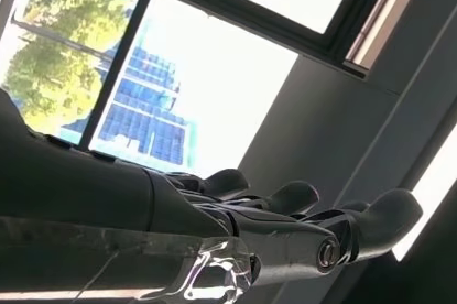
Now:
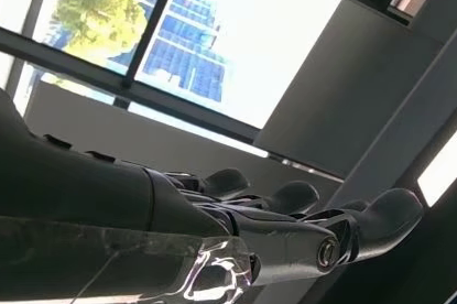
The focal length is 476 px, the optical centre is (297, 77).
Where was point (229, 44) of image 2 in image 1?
[189, 104]
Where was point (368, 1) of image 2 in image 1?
[323, 57]
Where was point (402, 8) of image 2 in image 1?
[357, 61]
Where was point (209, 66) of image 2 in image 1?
[169, 129]
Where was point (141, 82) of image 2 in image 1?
[97, 149]
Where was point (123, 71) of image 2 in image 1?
[77, 138]
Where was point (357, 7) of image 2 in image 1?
[313, 63]
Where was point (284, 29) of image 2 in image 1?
[243, 87]
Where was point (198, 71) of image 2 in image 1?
[158, 134]
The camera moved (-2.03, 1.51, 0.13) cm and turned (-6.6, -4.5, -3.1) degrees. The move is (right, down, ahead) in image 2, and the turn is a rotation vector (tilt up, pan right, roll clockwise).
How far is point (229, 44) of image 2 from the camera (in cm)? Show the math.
Same point in image 1: (189, 104)
Lens distortion: small
With the camera's turn undone = (189, 104) rotated by (6.6, 4.5, 3.1) degrees = (228, 44)
Disparity in x = 228 - 229 = -1 px, too small to triangulate
Depth ≈ 382.7 cm
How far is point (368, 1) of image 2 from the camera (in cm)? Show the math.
Same point in image 1: (323, 57)
Lens distortion: small
With the camera's turn undone = (323, 57) rotated by (6.6, 4.5, 3.1) degrees = (364, 4)
Disparity in x = 364 - 368 = -4 px, too small to triangulate
Depth ≈ 368.4 cm
